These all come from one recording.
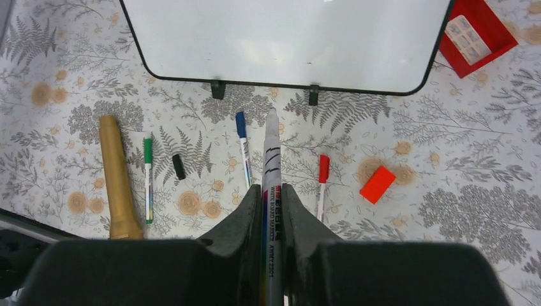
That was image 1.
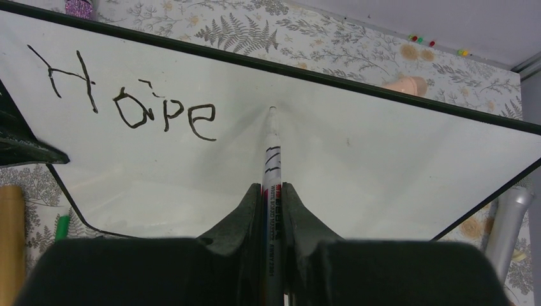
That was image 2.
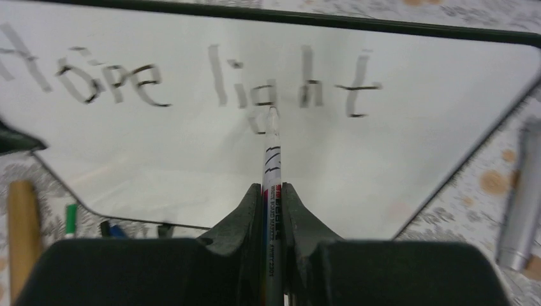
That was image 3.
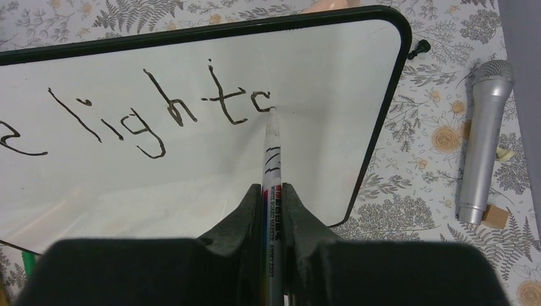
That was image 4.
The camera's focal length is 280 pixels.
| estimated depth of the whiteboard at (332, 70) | 16.1 cm |
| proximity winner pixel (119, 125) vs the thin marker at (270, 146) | the thin marker at (270, 146) |
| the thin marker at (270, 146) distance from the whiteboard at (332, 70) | 5.8 cm |
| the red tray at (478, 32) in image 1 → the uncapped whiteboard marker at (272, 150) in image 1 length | 42.1 cm |
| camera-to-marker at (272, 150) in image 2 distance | 14.0 cm |
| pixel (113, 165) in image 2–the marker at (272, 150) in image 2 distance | 20.0 cm |
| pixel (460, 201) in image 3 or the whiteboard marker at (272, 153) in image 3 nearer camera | the whiteboard marker at (272, 153) in image 3 |
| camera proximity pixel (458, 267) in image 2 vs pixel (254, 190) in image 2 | pixel (458, 267) in image 2 |
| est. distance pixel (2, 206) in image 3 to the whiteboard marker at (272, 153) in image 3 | 49.3 cm |
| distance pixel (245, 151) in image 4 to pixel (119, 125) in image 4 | 9.0 cm |
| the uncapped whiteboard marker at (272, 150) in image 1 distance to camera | 13.9 cm |
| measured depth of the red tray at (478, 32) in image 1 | 38.8 cm |
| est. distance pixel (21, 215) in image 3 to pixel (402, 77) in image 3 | 50.4 cm |
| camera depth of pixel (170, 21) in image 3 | 16.9 cm |
